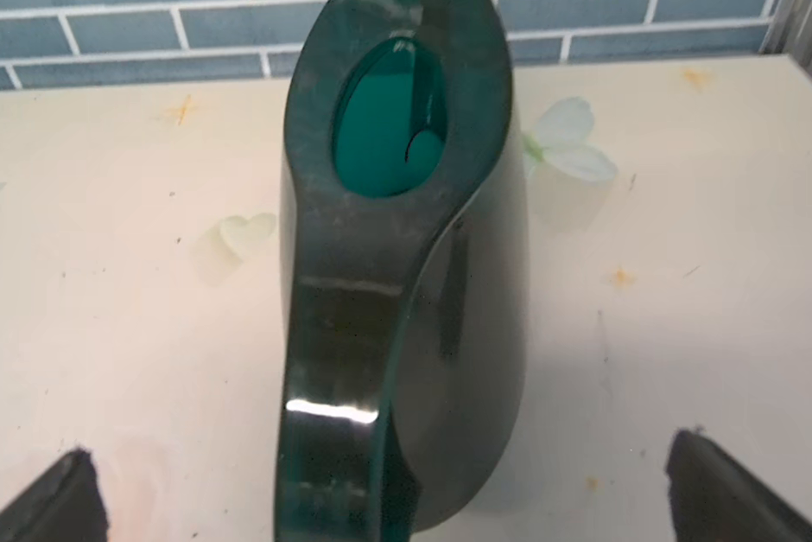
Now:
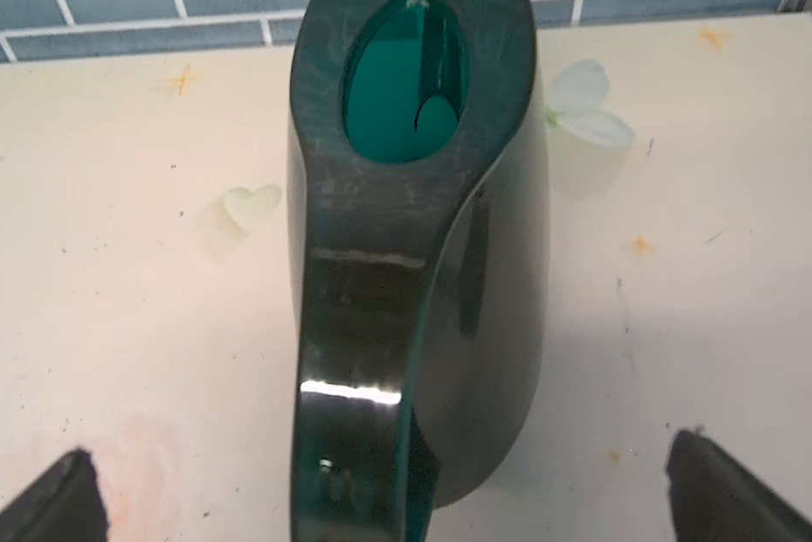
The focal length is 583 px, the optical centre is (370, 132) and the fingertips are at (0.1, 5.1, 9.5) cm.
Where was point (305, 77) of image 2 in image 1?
[296, 118]
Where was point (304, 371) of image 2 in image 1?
[289, 390]
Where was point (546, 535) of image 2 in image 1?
out of view
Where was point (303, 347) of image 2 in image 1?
[289, 367]
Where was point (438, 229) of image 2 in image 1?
[416, 259]
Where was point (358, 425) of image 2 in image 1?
[338, 441]
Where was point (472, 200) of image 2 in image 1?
[450, 233]
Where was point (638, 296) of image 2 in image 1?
[618, 326]
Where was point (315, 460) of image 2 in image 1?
[297, 475]
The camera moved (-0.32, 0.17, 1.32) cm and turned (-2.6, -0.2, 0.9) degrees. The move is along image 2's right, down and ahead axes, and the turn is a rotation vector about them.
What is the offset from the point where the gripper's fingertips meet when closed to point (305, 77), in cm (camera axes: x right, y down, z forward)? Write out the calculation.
In image 1: (296, 118)
Lens distortion: small, but non-square pixels can throw off triangulation
Estimated depth ≈ 16.4 cm
Right of the camera = (x - centre x) × depth / focal length = (305 - 370) × 16.4 / 583 = -1.8 cm
Down from the camera = (y - centre y) × depth / focal length = (77 - 132) × 16.4 / 583 = -1.5 cm
From the fingertips = (right, down, depth) - fingertips = (-1.8, -1.5, 16.4) - (0.1, 5.1, 9.5) = (-1.9, -6.6, 6.9) cm
Between the fingers? no
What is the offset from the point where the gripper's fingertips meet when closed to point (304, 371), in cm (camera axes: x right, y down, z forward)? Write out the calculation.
In image 1: (289, 390)
Lens distortion: small, but non-square pixels can throw off triangulation
Estimated depth ≈ 11.6 cm
Right of the camera ≈ -1.3 cm
Down from the camera ≈ 4.4 cm
From the fingertips = (right, down, depth) - fingertips = (-1.3, 4.4, 11.6) - (0.1, 5.1, 9.5) = (-1.4, -0.7, 2.1) cm
Between the fingers? no
